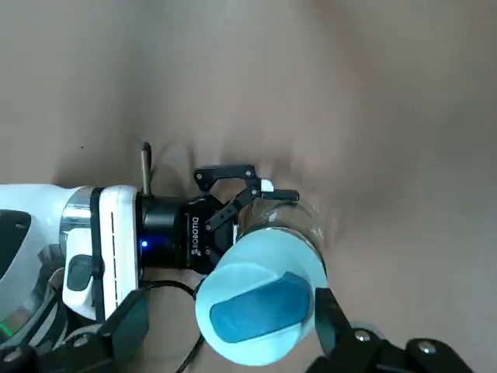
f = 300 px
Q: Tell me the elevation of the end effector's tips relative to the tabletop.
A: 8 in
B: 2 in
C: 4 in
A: A
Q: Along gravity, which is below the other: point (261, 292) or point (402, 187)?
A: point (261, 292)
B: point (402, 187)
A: B
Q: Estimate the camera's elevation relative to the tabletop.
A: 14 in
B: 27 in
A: A
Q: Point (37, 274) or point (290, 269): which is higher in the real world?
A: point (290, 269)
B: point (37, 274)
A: A
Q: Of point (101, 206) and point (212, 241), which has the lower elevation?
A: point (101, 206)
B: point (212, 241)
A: B
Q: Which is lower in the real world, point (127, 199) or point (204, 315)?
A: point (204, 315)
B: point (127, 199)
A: B
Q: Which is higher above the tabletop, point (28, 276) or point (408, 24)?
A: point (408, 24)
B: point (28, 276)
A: B
